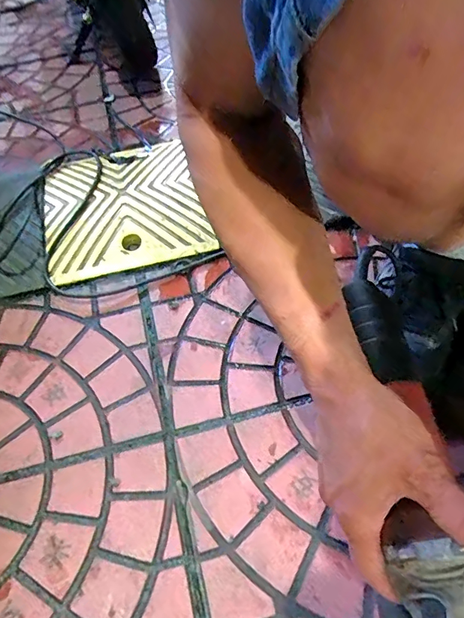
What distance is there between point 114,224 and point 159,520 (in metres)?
0.41

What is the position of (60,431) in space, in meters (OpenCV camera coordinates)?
(-0.190, 0.136, 0.495)

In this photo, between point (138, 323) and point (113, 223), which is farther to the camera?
point (113, 223)

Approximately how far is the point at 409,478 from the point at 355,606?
0.587 ft

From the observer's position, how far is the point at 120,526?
1.417 feet

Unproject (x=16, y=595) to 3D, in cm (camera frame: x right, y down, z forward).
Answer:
(-19.3, 25.7, 40.0)

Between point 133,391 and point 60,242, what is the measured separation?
265 mm

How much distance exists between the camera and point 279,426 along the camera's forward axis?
483mm

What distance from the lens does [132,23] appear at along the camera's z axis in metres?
0.93

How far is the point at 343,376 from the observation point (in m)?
0.30

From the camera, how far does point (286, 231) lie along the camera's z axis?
0.32m

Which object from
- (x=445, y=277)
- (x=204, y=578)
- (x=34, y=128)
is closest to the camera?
(x=204, y=578)

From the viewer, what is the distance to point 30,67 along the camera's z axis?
1.05 metres

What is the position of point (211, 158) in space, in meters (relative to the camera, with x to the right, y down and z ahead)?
(-0.015, -0.111, 0.329)

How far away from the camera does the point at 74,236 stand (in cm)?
64.9

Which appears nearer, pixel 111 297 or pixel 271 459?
pixel 271 459

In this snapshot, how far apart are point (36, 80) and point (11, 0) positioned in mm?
618

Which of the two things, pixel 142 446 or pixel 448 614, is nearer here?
pixel 448 614

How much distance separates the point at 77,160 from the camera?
0.79 metres

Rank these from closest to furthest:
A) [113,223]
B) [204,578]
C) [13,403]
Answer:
[204,578]
[13,403]
[113,223]

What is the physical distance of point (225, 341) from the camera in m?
0.56

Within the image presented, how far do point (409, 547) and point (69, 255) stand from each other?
1.783 feet

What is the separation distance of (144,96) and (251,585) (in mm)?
921
